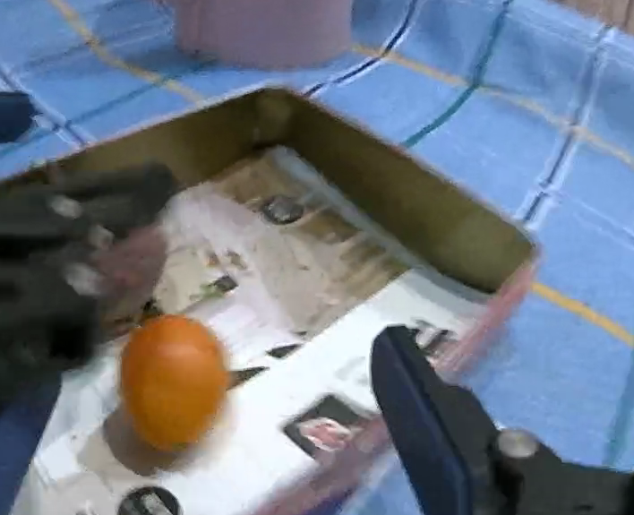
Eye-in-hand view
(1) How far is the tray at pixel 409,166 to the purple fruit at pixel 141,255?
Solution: about 4.4 inches
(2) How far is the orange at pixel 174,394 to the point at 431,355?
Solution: about 3.8 inches
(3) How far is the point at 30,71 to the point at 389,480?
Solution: about 12.7 inches
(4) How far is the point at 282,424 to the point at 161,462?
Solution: about 1.6 inches
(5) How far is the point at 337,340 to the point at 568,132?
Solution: about 9.4 inches
